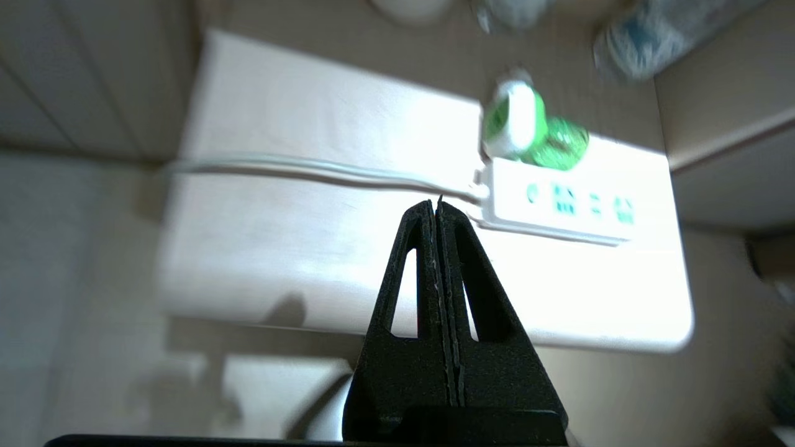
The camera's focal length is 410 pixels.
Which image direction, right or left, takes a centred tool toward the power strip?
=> Right
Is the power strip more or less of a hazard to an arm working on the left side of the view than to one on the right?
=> Less
